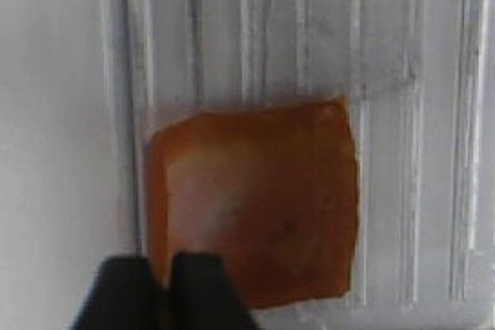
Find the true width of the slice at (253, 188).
approximately 1.7 in
